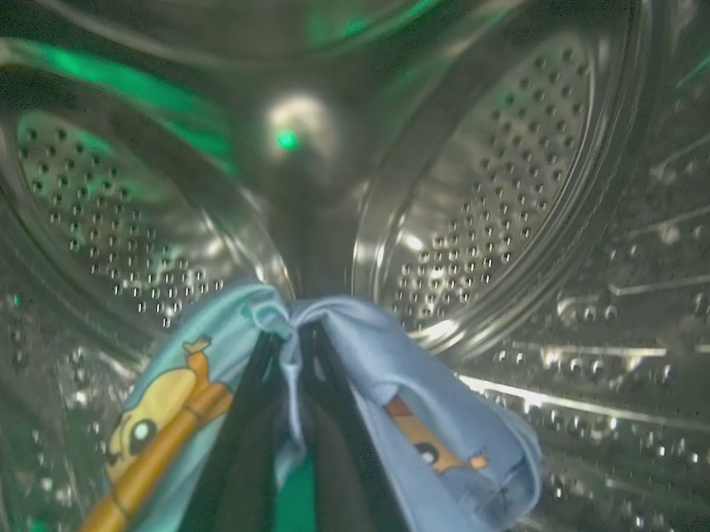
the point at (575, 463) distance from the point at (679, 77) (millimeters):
270
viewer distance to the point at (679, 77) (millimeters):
297
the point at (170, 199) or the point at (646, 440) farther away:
point at (170, 199)
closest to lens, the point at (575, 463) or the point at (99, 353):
point at (575, 463)
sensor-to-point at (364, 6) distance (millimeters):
275
